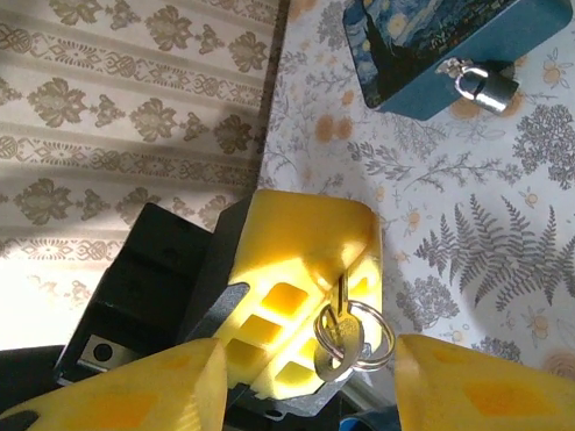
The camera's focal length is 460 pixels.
**how far is the blue tin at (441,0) off the gripper centerline, left or right in centimetres? Just the number. Count left as positive.**
-11.5

**What is the forward (approach-axis) distance from the jaw tips to the blue tin in centimetres? Just the number.**
33.6

